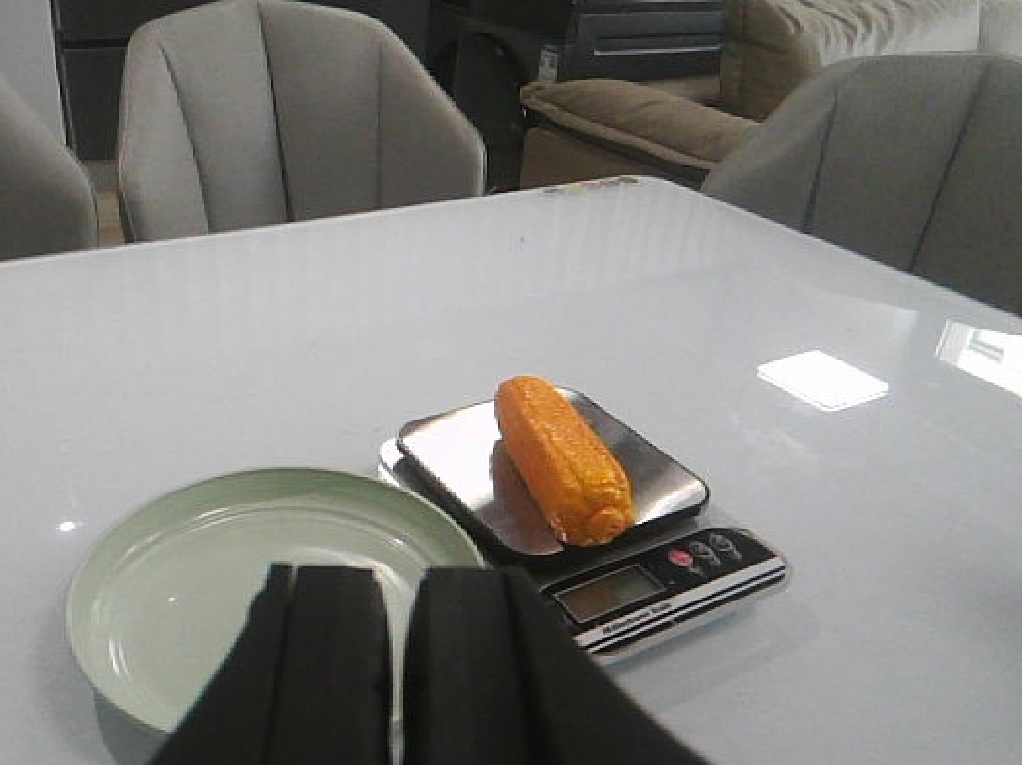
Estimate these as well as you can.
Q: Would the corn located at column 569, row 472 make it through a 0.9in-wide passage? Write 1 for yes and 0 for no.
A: 0
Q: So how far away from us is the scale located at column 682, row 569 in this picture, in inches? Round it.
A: 19
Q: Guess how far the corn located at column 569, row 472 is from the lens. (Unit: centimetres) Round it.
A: 47
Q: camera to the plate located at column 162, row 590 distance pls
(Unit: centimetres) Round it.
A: 47
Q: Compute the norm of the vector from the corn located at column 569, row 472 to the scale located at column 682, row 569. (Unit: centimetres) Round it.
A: 8
